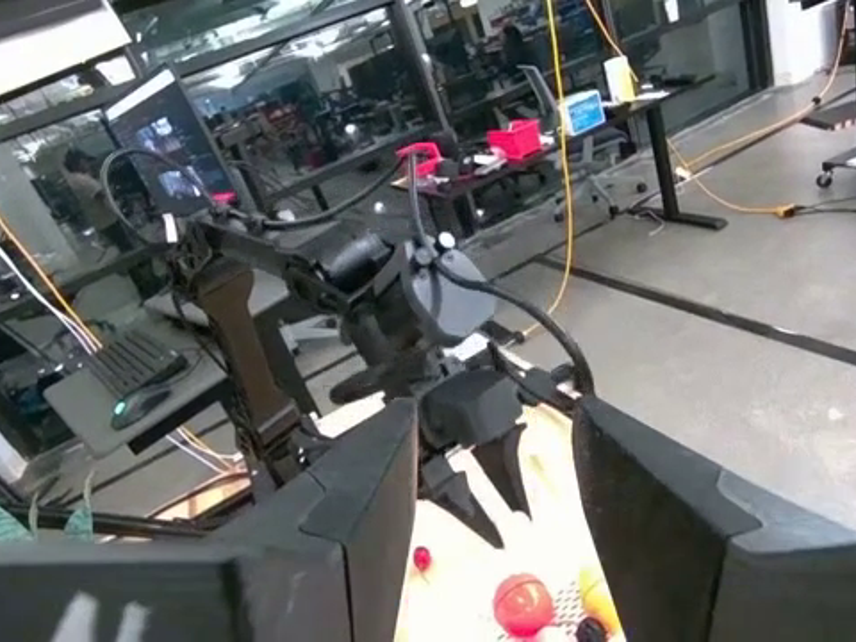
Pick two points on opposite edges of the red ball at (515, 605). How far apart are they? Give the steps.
Real size ≈ 5.1 cm
Edges: (494, 605), (551, 605)
Size in pixels = 551 − 494 = 57 px
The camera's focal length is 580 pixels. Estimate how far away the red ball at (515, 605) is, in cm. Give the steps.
Depth = focal length × real size ÷ size in pixels = 580 × 5.1 ÷ 57 = 51.9 cm
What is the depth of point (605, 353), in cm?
250.0
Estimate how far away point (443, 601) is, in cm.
60.4
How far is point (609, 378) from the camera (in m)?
2.326
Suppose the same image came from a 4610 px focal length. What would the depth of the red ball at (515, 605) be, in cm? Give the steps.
Depth = focal length × real size ÷ size in pixels = 4610 × 5.1 ÷ 57 = 412.5 cm
